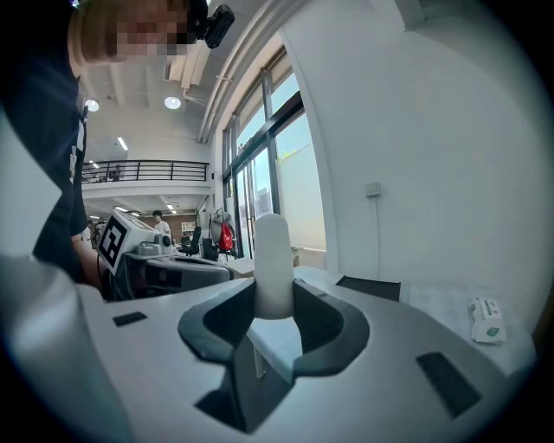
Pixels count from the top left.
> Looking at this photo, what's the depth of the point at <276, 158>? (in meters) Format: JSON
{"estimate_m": 1.880}
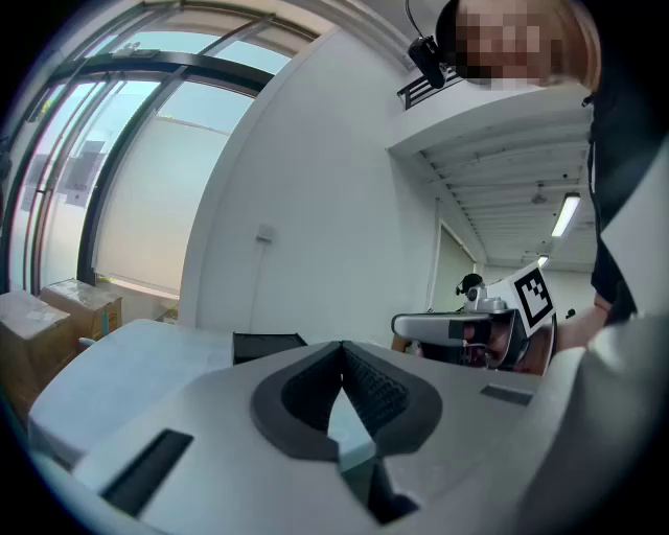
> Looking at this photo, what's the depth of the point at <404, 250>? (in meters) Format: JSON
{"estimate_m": 1.583}
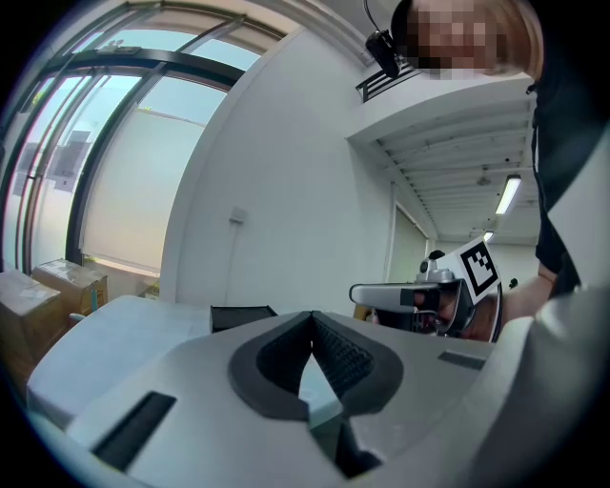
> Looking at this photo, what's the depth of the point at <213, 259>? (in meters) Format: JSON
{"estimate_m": 0.733}
